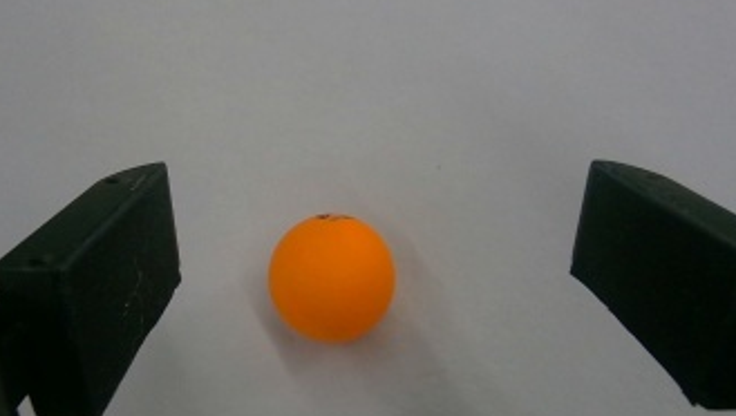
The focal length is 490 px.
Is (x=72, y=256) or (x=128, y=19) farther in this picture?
(x=128, y=19)

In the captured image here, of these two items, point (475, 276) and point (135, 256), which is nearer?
point (135, 256)

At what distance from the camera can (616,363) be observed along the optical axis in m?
0.167

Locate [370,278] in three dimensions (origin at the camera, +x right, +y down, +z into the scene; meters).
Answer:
(0.000, 0.021, 0.147)

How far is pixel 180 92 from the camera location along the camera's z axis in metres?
0.211

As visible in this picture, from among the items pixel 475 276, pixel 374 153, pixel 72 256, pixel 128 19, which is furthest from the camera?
pixel 128 19

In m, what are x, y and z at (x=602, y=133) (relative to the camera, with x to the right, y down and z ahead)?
(0.099, -0.032, 0.210)

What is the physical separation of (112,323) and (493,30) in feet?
0.705

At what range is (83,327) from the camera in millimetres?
67

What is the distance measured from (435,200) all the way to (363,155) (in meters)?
0.034

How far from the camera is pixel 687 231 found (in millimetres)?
78

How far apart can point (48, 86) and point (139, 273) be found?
0.178 meters

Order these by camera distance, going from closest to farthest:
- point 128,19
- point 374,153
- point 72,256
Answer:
point 72,256
point 374,153
point 128,19

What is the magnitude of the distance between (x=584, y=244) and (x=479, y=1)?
18.0 centimetres

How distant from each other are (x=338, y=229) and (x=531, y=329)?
0.077 metres

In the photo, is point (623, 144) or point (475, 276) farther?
point (623, 144)

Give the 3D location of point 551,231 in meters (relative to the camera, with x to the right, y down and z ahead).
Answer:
(0.069, 0.009, 0.188)

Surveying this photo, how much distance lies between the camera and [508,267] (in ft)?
0.593

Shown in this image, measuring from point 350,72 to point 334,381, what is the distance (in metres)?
0.132

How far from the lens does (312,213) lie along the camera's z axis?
187 mm

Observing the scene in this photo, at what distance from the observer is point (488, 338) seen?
0.553 ft

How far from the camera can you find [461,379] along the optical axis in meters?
0.162

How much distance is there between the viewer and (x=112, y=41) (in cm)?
22.4
